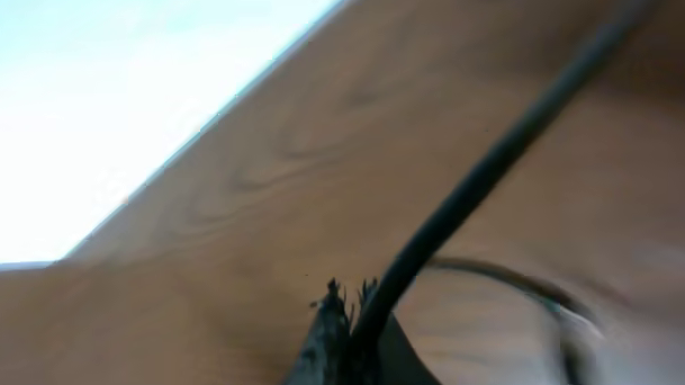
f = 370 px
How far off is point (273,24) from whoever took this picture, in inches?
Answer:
It's roughly 14.6 in from the lens.
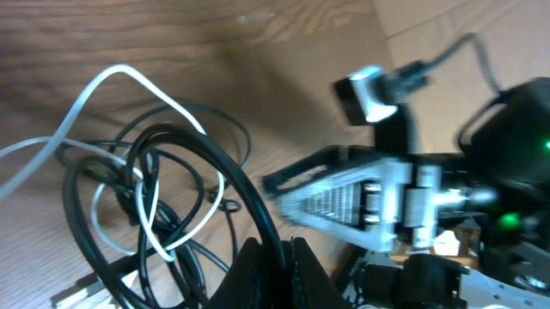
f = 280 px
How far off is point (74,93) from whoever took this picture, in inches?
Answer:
It's roughly 9.5 in from the lens.
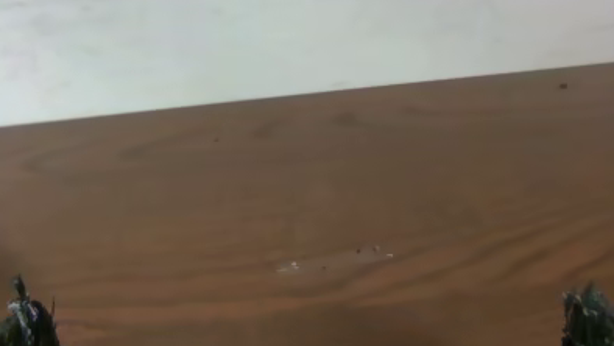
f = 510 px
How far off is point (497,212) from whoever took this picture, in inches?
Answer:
It's roughly 15.0 in from the lens.
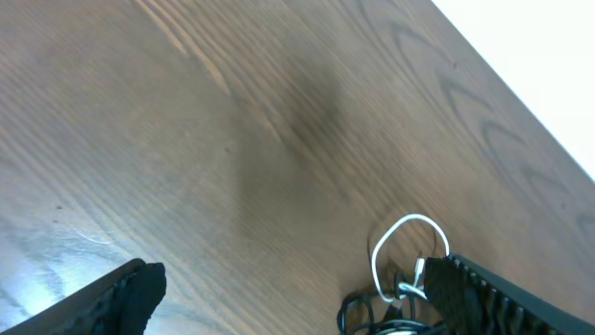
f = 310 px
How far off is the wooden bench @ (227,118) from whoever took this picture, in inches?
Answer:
It's roughly 13.2 in from the lens.
